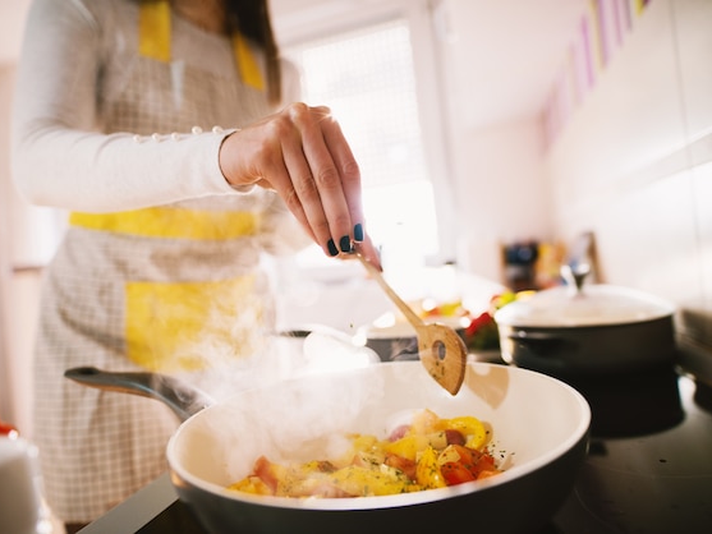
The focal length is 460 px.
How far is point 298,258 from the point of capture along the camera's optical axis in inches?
109

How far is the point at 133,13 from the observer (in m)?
0.94

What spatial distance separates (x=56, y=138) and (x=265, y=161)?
39 centimetres

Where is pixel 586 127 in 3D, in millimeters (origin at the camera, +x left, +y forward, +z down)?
(-977, 1946, -594)

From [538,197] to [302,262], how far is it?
2298 millimetres

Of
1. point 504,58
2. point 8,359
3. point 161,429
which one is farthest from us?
point 8,359

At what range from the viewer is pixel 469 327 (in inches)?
46.5

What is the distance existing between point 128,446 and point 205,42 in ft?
2.97

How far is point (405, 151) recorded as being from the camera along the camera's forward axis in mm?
2567

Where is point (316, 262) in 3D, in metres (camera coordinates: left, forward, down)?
(0.24, 2.78, -0.03)

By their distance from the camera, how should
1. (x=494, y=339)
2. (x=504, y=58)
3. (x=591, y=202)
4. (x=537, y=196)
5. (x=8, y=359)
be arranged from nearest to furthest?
(x=494, y=339) → (x=591, y=202) → (x=504, y=58) → (x=8, y=359) → (x=537, y=196)

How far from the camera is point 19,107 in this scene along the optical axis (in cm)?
73

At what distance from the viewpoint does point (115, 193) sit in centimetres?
61

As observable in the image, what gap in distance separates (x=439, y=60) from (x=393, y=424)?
2339 millimetres

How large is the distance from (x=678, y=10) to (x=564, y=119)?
1879 millimetres

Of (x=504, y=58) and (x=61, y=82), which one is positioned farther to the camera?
(x=504, y=58)

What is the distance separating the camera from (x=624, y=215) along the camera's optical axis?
139cm

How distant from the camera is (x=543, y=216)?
12.8ft

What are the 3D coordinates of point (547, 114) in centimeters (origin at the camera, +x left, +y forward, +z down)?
(-142, 338, -113)

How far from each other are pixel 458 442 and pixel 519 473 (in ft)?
0.79

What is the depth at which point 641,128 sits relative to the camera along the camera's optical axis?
1.16m

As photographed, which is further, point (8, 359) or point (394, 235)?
point (8, 359)

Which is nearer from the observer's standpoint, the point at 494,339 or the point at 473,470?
the point at 473,470
